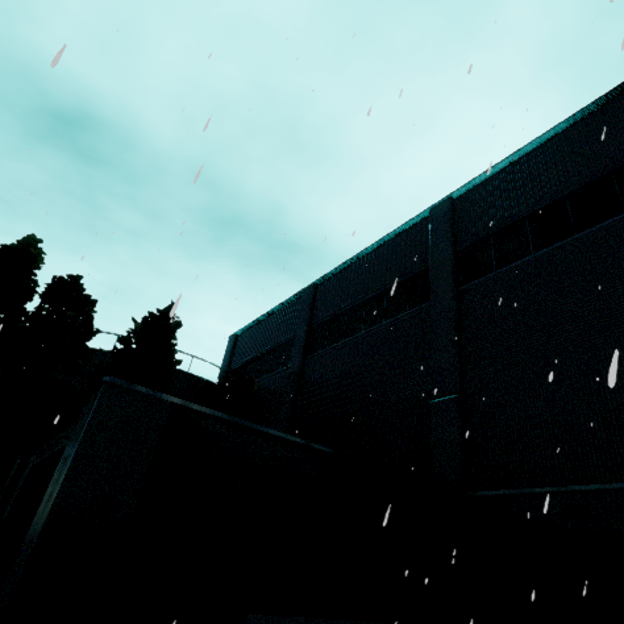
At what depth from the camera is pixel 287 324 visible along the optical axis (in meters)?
21.5

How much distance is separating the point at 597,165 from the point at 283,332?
14.9 m

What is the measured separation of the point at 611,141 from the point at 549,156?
5.65 ft

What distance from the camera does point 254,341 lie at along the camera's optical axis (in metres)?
24.0

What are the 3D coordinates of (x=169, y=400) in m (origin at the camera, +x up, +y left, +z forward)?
(-1.30, 2.08, 6.30)

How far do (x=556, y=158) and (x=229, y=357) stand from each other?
19578 mm

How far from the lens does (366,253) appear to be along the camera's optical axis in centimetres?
1814

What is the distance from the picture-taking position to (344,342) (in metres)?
16.6

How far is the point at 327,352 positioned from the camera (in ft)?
57.0

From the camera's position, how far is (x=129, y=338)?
17.0 m

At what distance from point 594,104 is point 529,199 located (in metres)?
2.99

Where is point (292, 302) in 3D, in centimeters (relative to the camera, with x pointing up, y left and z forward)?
(50, 101, 2214)

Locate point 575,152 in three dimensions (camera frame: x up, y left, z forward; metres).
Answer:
(4.48, -7.38, 11.34)

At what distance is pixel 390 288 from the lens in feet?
51.9

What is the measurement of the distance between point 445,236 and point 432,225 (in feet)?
3.33

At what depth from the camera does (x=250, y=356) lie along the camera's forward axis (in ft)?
77.3

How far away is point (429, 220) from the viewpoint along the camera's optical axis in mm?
15157

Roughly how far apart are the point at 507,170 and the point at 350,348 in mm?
8216
